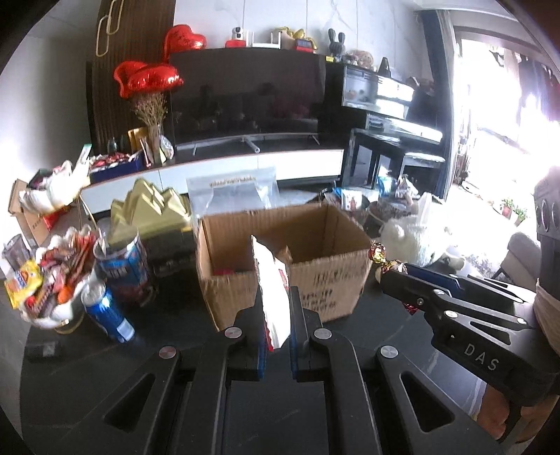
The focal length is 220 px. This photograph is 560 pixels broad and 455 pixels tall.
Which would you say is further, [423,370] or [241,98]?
[241,98]

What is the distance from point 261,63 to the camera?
115.0 cm

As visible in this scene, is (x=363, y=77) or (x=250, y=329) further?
(x=363, y=77)

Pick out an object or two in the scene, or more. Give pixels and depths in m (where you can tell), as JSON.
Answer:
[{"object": "white snack packet", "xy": [271, 280]}, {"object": "open cardboard box", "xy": [280, 245], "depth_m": 0.403}]

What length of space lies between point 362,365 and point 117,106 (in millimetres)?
1830

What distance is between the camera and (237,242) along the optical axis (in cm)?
37.4

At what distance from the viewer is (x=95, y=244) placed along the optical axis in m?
0.282

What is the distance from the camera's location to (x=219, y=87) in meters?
1.186

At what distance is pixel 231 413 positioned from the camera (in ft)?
0.715

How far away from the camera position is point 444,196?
1.710m

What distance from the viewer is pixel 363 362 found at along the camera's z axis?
0.221ft

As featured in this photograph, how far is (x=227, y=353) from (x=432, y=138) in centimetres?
231.7

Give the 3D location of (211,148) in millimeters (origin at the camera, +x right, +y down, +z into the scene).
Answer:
(-469, -636, 1388)

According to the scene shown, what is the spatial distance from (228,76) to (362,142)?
1.370 metres

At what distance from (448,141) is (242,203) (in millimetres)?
2199

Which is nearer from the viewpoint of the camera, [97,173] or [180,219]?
[180,219]

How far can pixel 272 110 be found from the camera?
1.419 meters

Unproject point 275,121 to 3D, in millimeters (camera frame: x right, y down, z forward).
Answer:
(-11, -895, 1485)
